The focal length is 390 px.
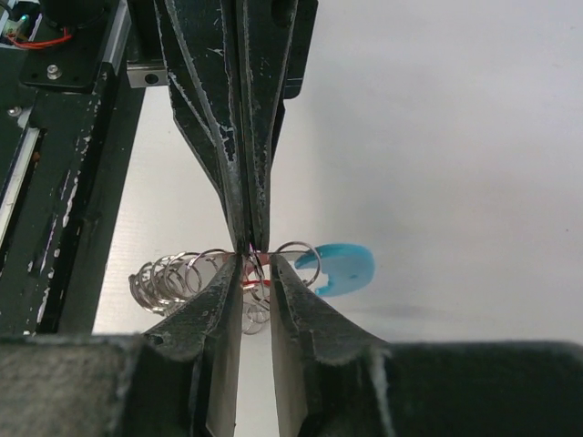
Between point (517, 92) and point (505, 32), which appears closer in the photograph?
point (517, 92)

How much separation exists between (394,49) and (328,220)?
0.232m

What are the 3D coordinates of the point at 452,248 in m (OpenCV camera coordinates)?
(0.143, 0.026, 0.362)

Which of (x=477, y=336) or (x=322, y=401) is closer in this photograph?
(x=322, y=401)

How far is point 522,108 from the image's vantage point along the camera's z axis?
1.443ft

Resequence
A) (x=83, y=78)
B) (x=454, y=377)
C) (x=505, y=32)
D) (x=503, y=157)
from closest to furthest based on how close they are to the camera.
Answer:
(x=454, y=377)
(x=83, y=78)
(x=503, y=157)
(x=505, y=32)

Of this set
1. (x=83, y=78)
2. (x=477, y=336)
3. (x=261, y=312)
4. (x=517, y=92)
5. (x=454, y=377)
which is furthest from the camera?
(x=517, y=92)

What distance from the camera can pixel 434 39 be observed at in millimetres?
466

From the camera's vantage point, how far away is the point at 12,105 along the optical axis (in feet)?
1.165

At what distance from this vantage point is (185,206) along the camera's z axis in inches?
13.49

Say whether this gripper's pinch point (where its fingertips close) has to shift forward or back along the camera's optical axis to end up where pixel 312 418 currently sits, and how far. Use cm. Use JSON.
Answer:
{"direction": "back", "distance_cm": 9.1}

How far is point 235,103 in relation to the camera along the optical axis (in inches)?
5.04

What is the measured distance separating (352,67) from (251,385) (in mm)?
336

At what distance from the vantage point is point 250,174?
13.4cm

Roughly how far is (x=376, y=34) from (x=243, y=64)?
38.7 cm

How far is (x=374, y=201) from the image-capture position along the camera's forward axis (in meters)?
0.370

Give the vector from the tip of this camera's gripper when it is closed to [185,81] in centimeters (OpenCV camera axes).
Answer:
(-2.8, -7.2, 0.4)

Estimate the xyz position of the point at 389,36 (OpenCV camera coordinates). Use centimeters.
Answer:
(11.2, -20.9, 45.9)

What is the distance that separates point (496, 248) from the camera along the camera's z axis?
368 mm

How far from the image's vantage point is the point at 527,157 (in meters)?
0.413

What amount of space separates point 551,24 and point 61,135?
0.578 metres

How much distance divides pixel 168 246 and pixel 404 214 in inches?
8.39

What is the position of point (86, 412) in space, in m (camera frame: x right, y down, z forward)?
(-0.016, 0.015, 0.029)

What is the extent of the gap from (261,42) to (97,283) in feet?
0.878

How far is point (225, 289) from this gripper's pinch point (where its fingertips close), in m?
0.043

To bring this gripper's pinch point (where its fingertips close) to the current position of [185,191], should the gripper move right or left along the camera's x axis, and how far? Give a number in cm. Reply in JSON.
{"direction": "left", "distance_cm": 8.2}

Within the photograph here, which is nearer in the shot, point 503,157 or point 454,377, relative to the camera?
point 454,377
